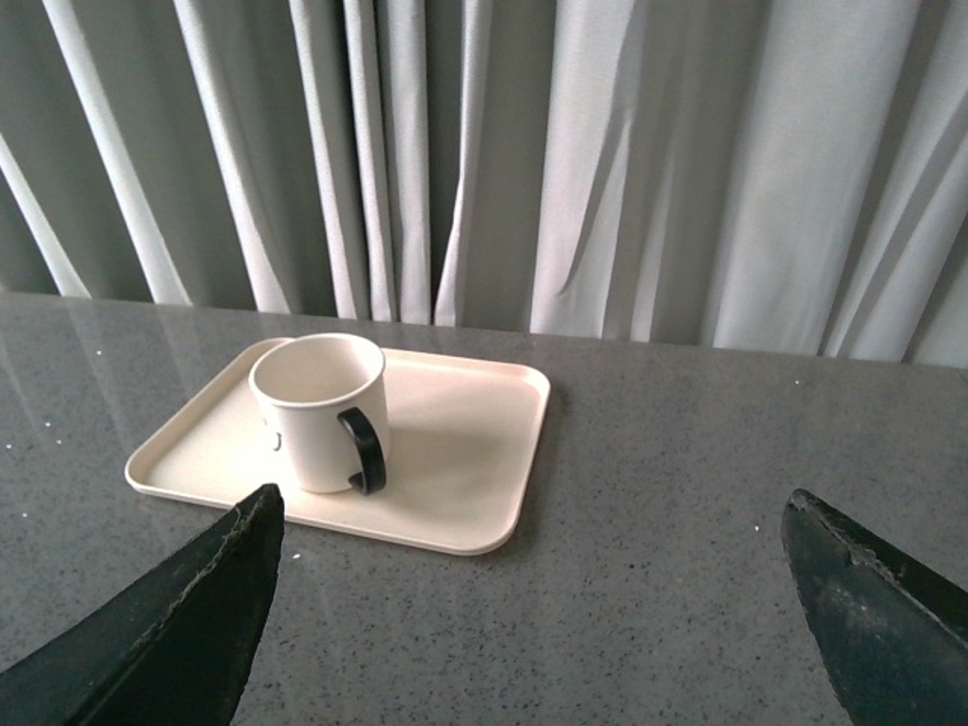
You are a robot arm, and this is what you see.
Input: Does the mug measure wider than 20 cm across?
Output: nope
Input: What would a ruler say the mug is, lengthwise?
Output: approx. 11.7 cm
